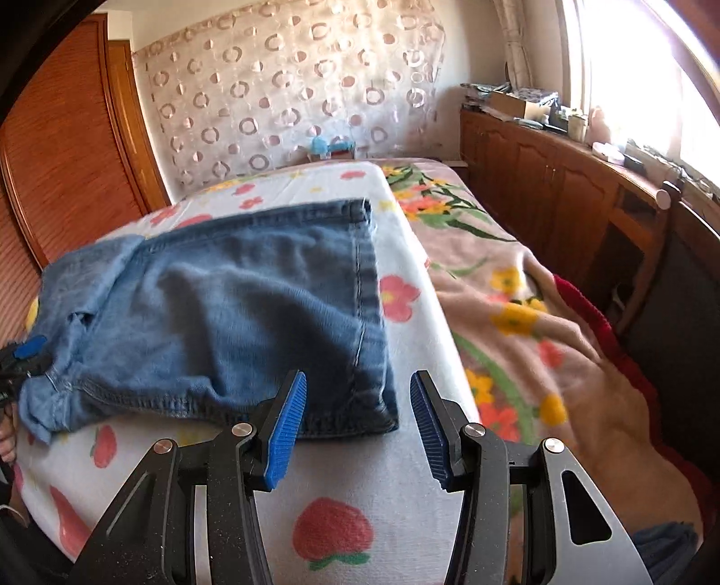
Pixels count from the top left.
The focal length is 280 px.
Find the distance between point [510, 193] and the camera.
A. 26 cm
B. 76 cm
C. 131 cm
D. 45 cm
C.
Is it the case that point [492, 141] lies farther from the camera than point [583, 225]?
A. No
B. Yes
B.
Distance between point [492, 141] and the bed near [405, 495] please
A. 291 cm
B. 469 cm
C. 181 cm
C.
How far into the scene is the bed near [405, 495], counting from the camera?
A. 24 cm
B. 46 cm
C. 13 cm
D. 7 cm
C.
Depth estimate for point [261, 458], please.
A. 4 cm
B. 7 cm
B.
Estimate depth: point [545, 355].
A. 20 cm
B. 41 cm
B.
distance from camera to point [273, 268]?
A. 24 cm
B. 116 cm
C. 11 cm
D. 53 cm
A.
What's the z-distance of point [137, 150] from the camera?
A. 140 cm
B. 75 cm
C. 40 cm
D. 22 cm
A.
